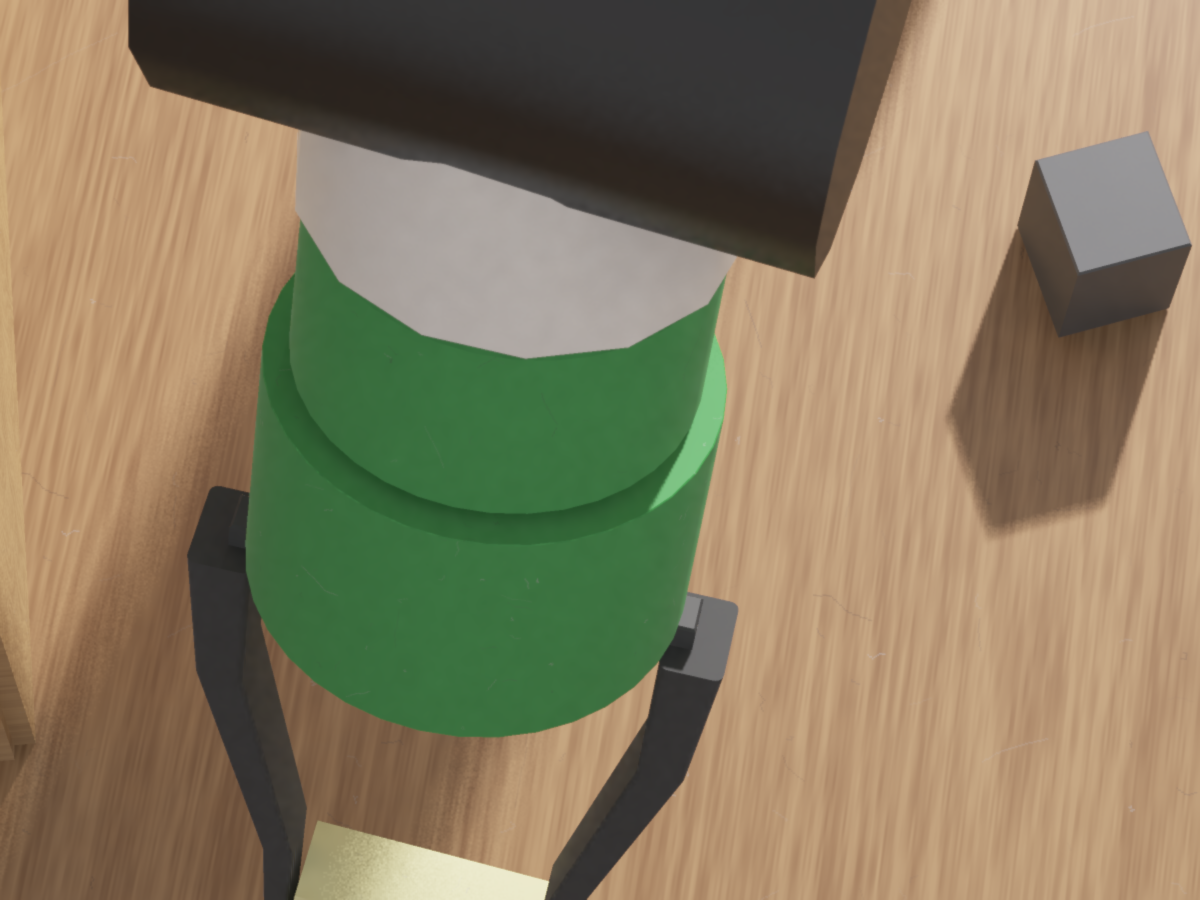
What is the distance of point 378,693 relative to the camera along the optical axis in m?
0.736

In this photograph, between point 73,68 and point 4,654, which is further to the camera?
point 73,68

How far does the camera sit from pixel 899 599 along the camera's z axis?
97.4 cm

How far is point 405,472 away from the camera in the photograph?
69.9 centimetres

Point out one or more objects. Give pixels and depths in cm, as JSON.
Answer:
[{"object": "block", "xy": [1103, 234], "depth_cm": 97.0}]

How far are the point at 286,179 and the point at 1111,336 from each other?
20.3 centimetres

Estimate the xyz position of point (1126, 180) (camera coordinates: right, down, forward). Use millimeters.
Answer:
(123, -63, 975)

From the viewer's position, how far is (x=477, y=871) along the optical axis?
2.790 ft

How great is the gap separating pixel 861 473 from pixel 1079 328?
0.065 metres

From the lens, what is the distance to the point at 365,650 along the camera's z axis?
0.730 meters

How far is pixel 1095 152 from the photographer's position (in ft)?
3.207

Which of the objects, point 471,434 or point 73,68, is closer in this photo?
point 471,434

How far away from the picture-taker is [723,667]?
76.6 cm

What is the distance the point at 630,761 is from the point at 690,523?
85 millimetres

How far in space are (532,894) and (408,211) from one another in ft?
0.768

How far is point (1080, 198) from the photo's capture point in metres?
0.973

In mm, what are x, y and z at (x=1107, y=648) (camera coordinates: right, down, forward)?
(118, 46, 970)

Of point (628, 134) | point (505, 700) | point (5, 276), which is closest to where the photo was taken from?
point (628, 134)
